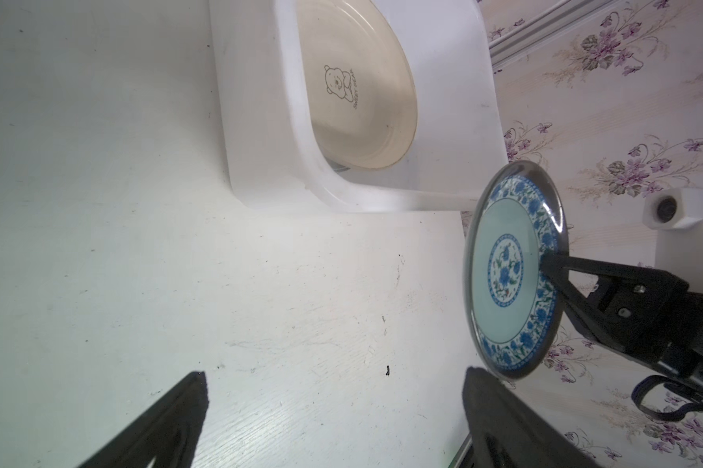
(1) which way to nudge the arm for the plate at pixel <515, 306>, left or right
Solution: right
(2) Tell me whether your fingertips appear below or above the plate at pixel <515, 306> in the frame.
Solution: below
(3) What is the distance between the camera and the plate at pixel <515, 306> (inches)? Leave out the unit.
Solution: 8.6
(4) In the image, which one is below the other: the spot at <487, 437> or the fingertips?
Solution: the spot at <487, 437>
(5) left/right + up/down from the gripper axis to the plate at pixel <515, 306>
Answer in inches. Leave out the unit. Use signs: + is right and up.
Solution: 5.8, -2.4
